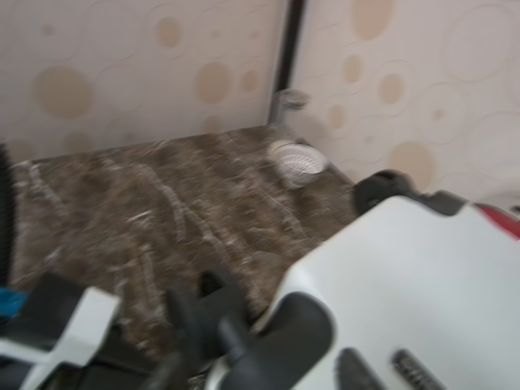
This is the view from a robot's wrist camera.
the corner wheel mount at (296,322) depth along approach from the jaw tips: 6 cm.
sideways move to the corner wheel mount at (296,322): 2 cm right.
